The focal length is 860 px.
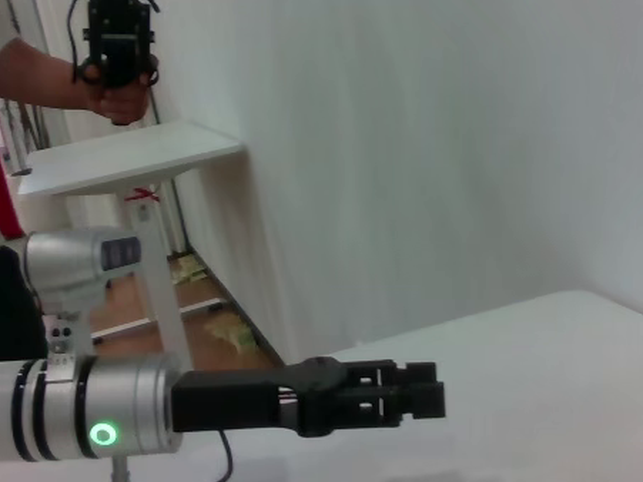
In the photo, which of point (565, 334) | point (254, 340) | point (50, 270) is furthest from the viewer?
point (254, 340)

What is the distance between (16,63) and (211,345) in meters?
1.47

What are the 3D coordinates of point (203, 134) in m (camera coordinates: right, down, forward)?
(-0.310, -0.279, 2.262)

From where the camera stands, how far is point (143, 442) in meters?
0.47

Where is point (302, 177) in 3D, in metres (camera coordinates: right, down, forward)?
(-0.035, -0.119, 1.615)

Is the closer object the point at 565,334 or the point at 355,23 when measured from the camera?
the point at 565,334

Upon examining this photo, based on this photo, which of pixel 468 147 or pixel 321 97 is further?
pixel 321 97

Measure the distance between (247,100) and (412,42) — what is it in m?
0.84

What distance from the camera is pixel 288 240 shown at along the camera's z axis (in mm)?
1821

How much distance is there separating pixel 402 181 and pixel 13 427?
0.79 m

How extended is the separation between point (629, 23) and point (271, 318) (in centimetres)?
158.1

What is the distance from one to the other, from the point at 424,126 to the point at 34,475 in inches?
24.82

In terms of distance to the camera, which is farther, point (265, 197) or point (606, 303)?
point (265, 197)

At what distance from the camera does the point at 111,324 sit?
9.316 feet

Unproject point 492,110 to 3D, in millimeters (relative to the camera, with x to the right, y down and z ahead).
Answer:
(183, -139, 913)

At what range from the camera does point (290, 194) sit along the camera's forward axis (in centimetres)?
171.9

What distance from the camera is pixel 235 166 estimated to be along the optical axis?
2104 millimetres

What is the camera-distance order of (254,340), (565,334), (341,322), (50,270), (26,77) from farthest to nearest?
1. (254,340)
2. (341,322)
3. (26,77)
4. (565,334)
5. (50,270)

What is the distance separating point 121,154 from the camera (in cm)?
211.7

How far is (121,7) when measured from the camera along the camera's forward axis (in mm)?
1035

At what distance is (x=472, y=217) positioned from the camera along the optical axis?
101.8cm

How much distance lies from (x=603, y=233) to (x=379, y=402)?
428 millimetres

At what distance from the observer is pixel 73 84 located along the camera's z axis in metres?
1.11
